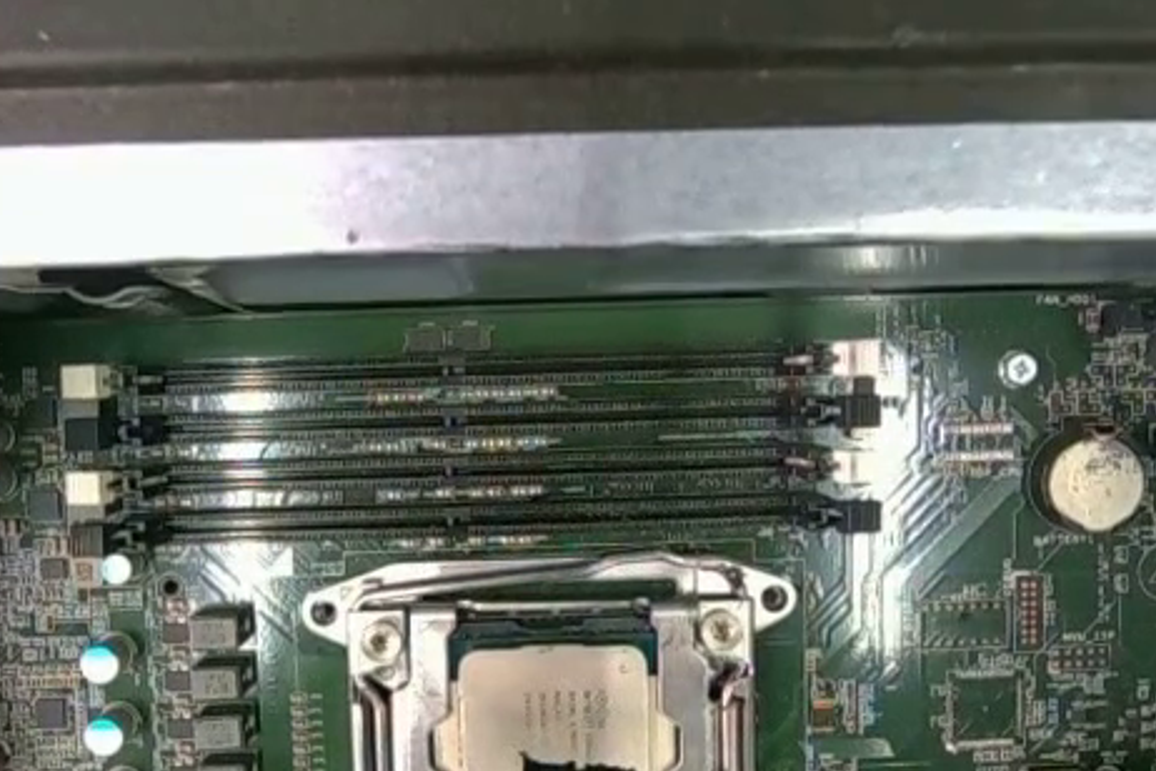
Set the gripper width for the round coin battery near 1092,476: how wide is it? 0.022 m
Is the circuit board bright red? No, the circuit board is green.
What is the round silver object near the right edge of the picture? A coin cell battery
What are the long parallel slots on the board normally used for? Holding memory (RAM) modules
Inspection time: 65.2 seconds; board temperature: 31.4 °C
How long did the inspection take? The inspection took 65.2 seconds.
